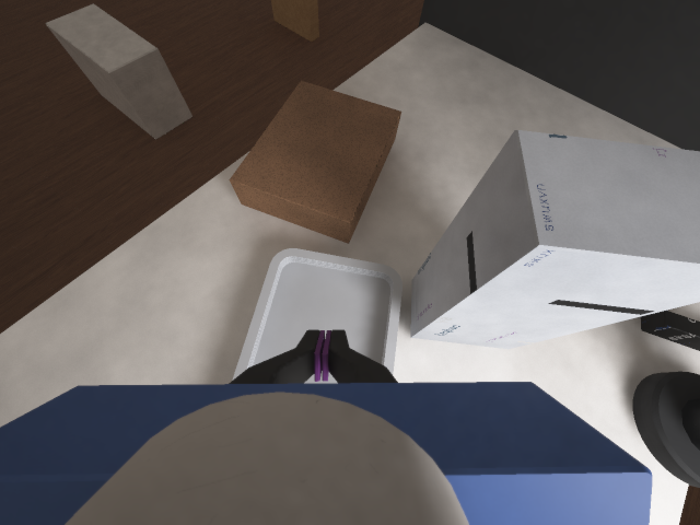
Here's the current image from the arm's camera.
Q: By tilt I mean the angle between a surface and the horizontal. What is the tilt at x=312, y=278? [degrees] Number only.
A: 0
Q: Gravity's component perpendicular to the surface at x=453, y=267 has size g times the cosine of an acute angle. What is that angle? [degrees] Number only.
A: 90
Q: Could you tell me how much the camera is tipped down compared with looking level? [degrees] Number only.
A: 66
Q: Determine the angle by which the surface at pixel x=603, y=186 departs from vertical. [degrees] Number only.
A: 90
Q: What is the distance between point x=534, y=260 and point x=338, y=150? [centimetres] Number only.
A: 25
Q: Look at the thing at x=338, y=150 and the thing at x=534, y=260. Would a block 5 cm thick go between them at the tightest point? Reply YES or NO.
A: YES
